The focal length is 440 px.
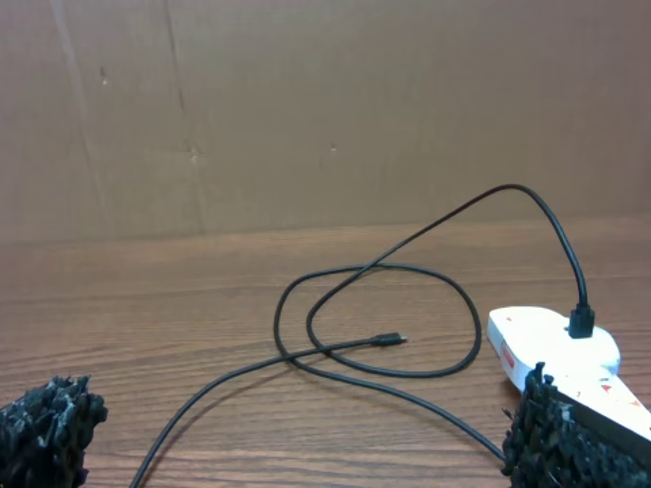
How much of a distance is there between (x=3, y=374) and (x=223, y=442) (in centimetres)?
23.0

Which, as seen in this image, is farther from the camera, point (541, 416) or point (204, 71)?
point (204, 71)

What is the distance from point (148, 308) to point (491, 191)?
467mm

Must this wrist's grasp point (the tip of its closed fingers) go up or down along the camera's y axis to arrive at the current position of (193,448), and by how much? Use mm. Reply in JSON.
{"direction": "down", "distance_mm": 109}

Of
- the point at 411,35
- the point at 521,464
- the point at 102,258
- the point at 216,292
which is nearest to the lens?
the point at 521,464

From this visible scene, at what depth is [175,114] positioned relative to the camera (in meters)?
0.574

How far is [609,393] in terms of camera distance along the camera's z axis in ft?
0.933

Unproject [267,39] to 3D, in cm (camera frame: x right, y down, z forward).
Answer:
(-7.2, -25.3, 54.0)

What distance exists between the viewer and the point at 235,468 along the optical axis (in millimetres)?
288

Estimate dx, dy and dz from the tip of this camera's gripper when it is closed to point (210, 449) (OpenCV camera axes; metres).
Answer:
(-0.075, 0.108, 0.207)

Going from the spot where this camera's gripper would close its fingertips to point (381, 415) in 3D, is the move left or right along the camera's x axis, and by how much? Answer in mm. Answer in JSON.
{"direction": "right", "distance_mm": 45}

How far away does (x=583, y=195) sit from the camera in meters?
0.635

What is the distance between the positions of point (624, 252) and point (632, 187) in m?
0.156

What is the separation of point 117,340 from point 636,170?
0.691 m

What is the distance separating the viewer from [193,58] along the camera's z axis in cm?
54.6

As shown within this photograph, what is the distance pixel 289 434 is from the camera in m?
0.312

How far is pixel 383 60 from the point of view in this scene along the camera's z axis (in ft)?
1.817

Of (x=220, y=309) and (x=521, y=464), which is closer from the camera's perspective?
(x=521, y=464)

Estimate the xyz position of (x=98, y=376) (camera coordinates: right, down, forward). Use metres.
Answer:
(-0.199, 0.115, 0.374)

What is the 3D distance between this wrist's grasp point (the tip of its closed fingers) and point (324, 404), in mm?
256

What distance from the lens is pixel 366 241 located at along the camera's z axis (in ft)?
1.934

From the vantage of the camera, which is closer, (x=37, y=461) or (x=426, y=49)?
(x=37, y=461)

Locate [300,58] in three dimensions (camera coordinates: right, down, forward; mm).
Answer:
(-32, -233, 550)

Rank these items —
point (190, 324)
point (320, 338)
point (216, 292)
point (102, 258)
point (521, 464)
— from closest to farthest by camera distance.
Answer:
point (521, 464), point (320, 338), point (190, 324), point (216, 292), point (102, 258)

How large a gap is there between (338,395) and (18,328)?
1.143 feet

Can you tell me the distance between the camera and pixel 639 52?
560 mm

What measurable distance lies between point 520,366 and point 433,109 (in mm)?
379
